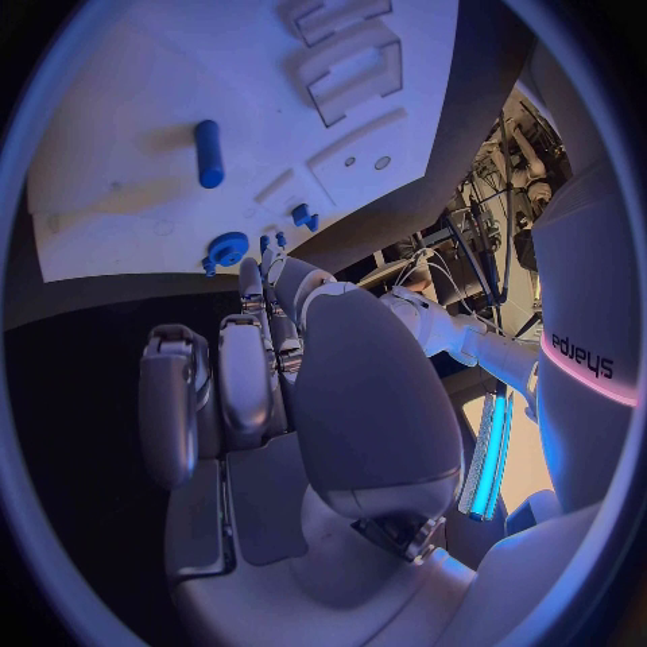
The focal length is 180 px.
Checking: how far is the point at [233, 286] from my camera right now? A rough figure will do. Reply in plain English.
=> Somewhere near 42 cm.
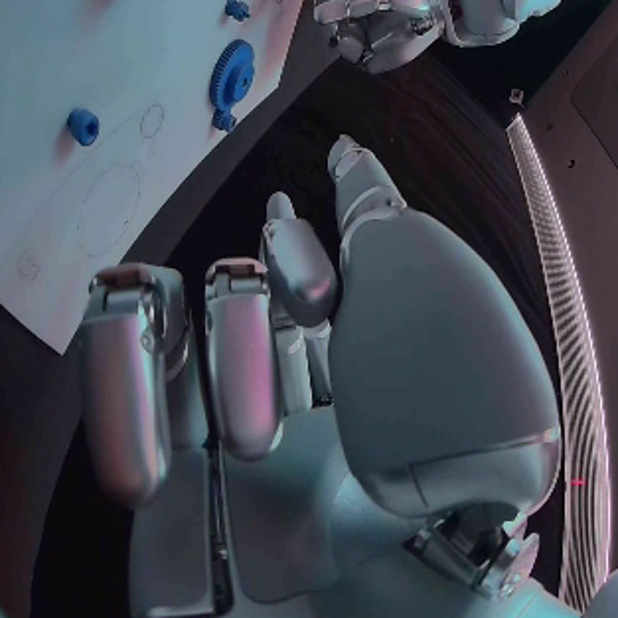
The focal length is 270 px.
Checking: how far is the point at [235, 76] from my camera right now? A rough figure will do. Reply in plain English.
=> Somewhere near 21 cm.
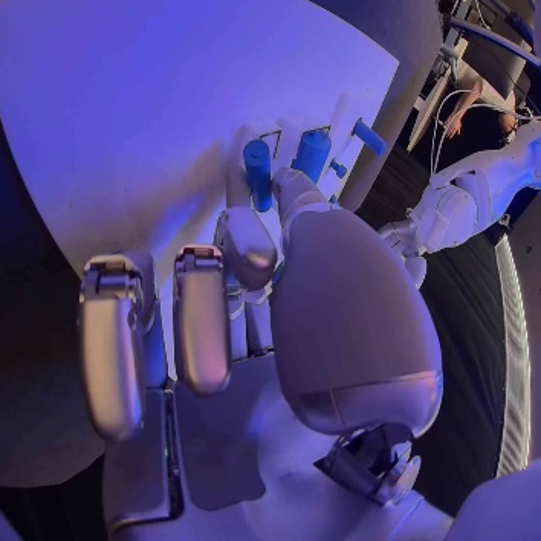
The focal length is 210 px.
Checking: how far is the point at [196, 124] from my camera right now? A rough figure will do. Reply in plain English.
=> Somewhere near 9 cm.
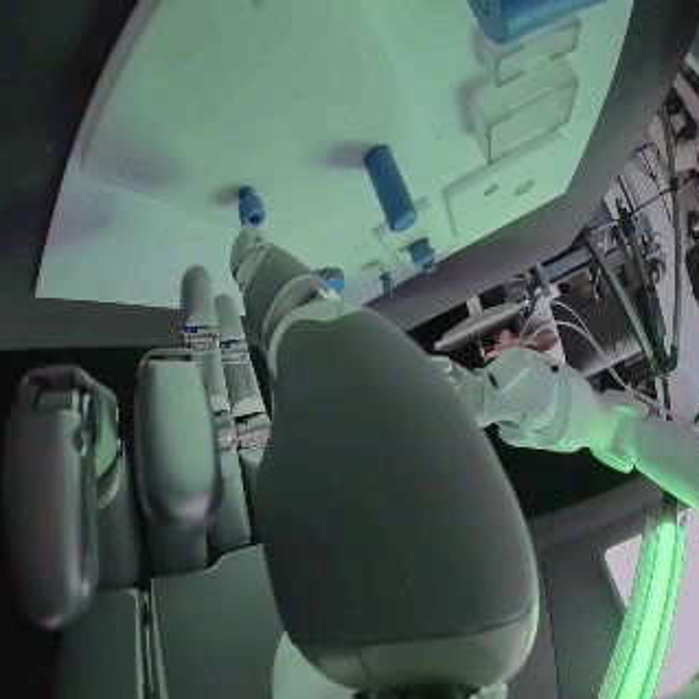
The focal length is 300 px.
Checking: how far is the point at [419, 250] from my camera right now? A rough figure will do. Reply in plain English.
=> Somewhere near 29 cm.
